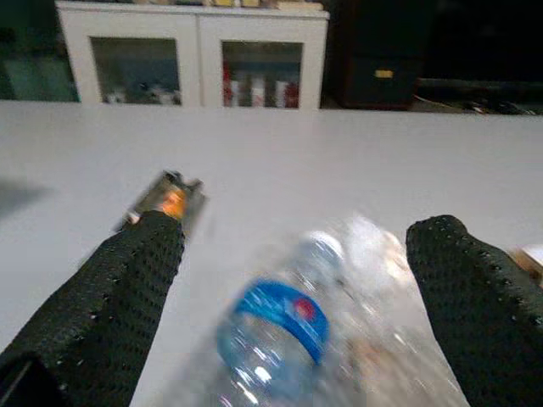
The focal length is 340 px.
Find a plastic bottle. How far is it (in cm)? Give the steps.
Pixel: (272, 338)
Opposite edges: (231, 313), (328, 331)
Size in the image = √((328 - 231)² + (331 - 313)²) = 99 px
Real size ≈ 4.3 cm
Distance from the camera = focal length × real size / size in the image = 340 × 4.3 / 99 = 14.8 cm
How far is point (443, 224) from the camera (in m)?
0.091
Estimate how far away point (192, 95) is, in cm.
103.9
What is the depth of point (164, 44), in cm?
97.4
